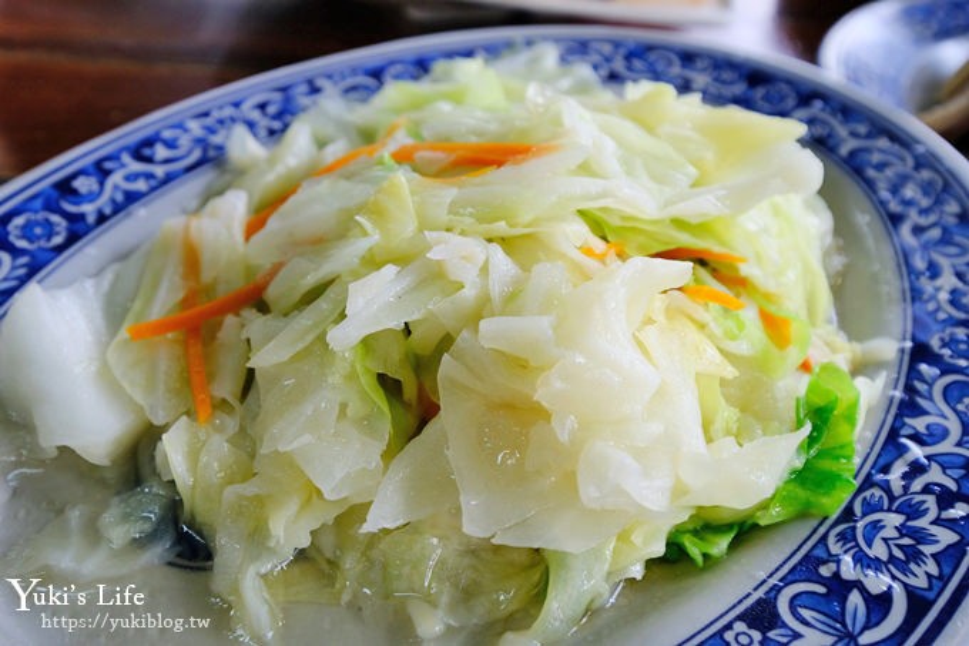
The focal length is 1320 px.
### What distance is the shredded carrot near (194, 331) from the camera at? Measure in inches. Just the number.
13

